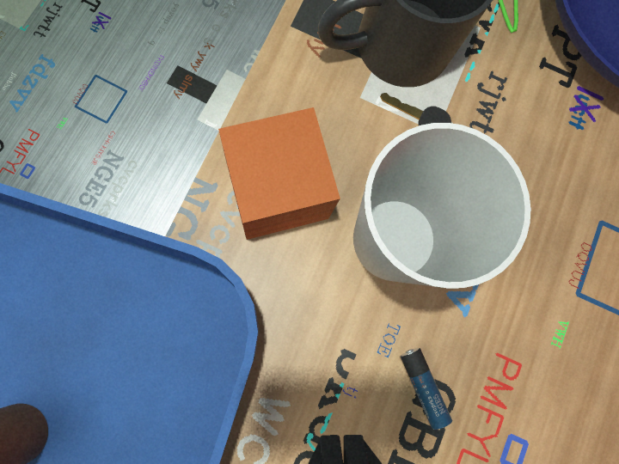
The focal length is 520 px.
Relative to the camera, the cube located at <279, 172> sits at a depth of 12.0 inches.
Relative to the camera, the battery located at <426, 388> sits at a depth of 13.1 inches.
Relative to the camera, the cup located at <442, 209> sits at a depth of 13.3 inches.
